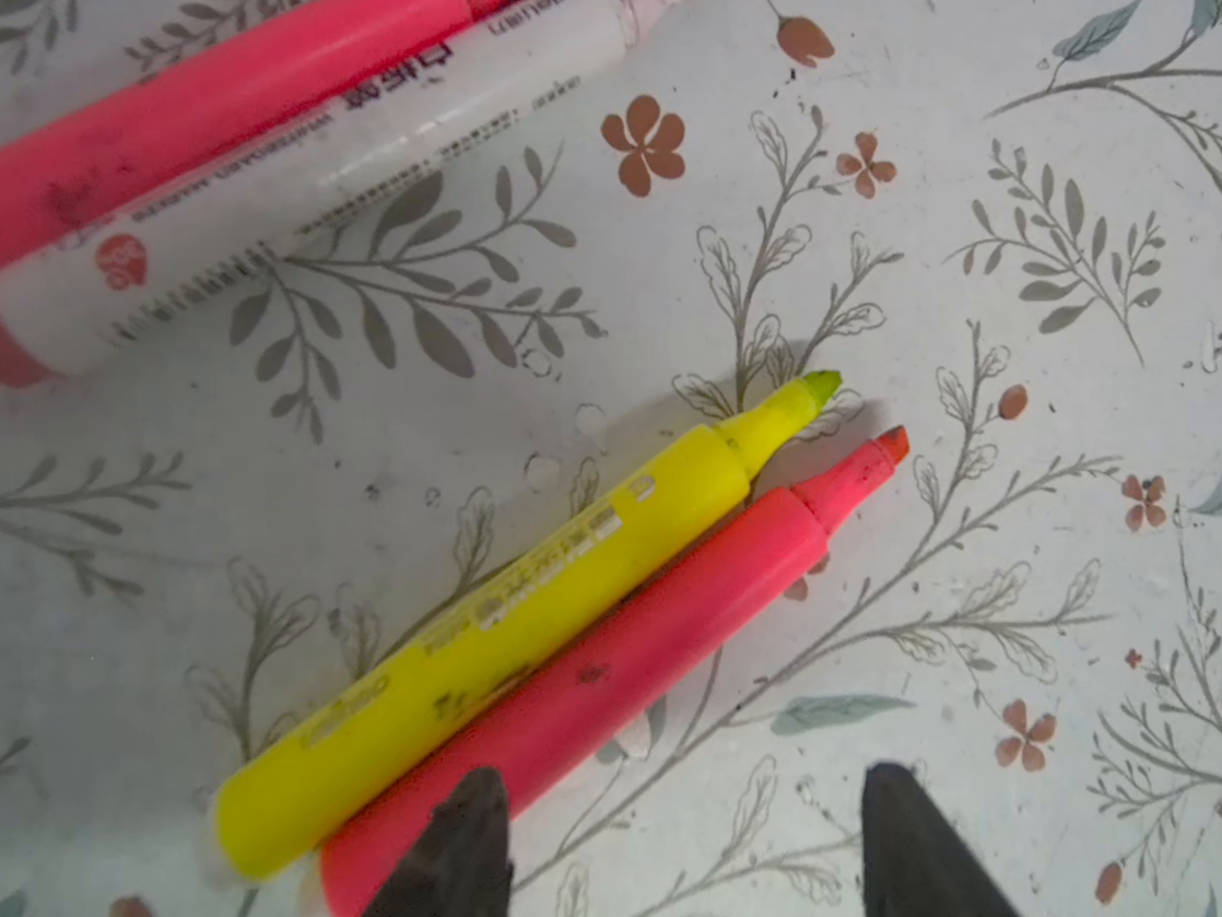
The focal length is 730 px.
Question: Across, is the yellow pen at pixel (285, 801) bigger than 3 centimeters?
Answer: Nope.

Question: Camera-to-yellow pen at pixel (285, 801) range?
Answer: About 10.8 centimeters.

